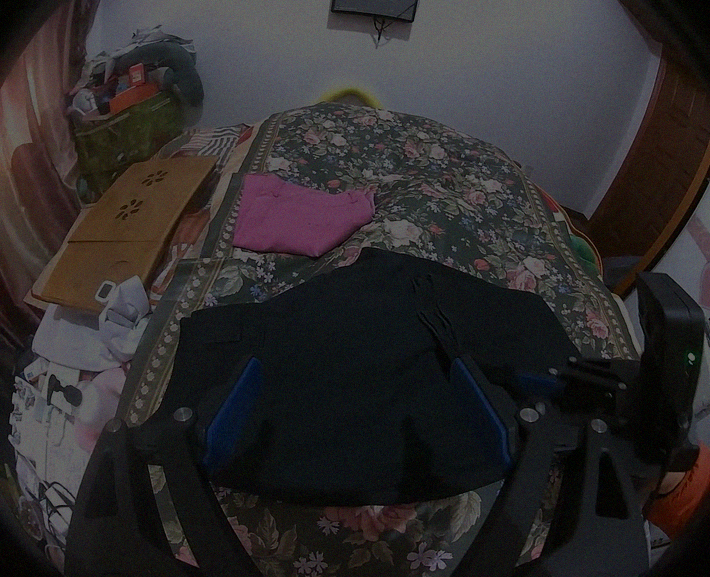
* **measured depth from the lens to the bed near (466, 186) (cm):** 58
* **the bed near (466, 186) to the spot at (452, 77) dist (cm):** 107
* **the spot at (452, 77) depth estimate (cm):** 110
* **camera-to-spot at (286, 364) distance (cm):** 22
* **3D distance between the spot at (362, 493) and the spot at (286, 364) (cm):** 12
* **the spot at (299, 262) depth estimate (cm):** 42
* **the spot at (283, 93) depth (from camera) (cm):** 118
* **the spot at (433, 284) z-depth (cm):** 27
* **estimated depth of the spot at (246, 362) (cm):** 10
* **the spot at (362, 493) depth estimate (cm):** 14
